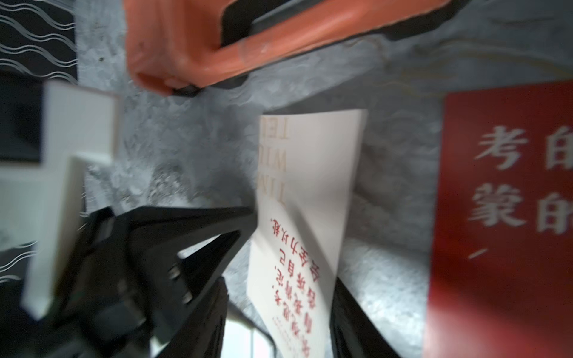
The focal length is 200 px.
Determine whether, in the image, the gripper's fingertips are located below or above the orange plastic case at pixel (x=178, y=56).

Below.

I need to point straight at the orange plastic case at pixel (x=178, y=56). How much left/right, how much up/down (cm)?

5.8 cm to the left / 9.3 cm up.

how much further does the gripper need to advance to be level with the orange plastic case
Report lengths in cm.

6.7 cm.

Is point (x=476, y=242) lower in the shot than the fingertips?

No.

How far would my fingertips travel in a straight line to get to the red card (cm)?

9.4 cm.

